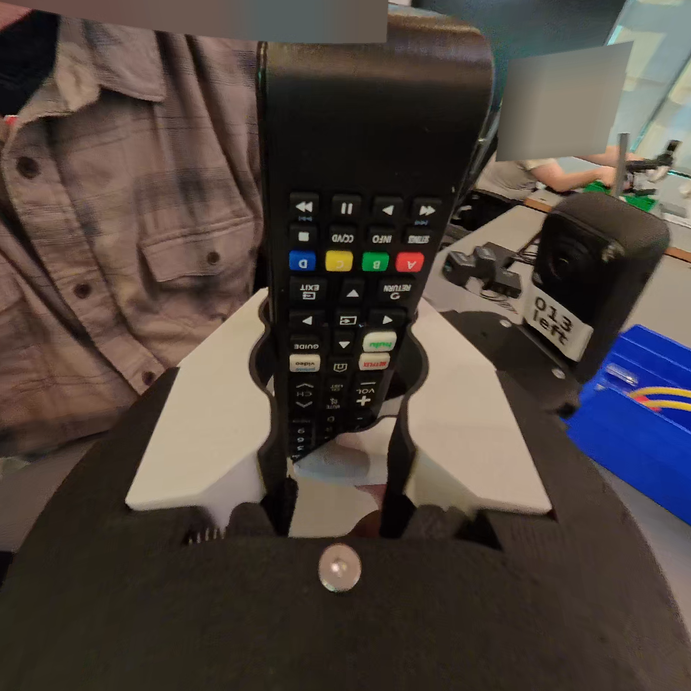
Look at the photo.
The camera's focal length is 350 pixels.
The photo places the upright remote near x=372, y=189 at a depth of eight centimetres.
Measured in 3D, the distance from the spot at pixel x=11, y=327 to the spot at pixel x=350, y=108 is twenty-eight centimetres.
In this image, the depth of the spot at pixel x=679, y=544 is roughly thirty-seven centimetres.
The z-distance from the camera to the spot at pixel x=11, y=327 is twenty-three centimetres.
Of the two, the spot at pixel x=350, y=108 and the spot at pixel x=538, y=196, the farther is the spot at pixel x=538, y=196.
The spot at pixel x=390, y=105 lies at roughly six centimetres from the camera.
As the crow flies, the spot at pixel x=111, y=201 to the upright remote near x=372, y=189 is twenty-six centimetres.
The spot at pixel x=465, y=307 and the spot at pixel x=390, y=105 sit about sixty-six centimetres from each other.
